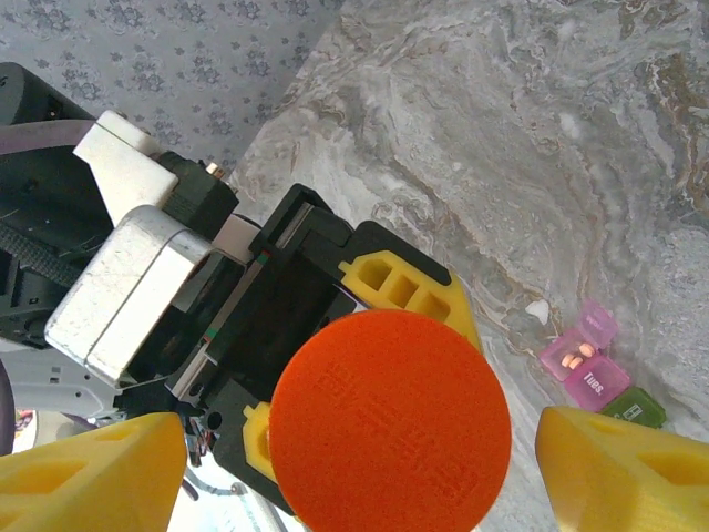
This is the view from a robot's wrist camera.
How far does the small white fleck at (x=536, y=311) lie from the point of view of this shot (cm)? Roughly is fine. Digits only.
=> 38
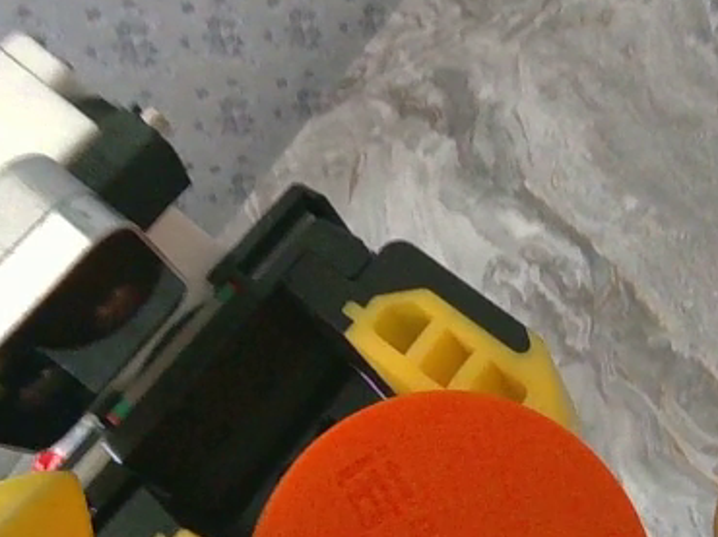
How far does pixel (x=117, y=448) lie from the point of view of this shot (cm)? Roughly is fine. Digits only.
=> 17
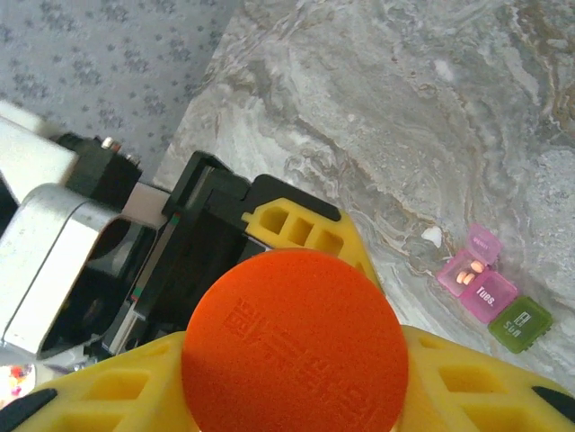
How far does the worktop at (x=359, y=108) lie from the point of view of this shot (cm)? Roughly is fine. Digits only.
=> 43
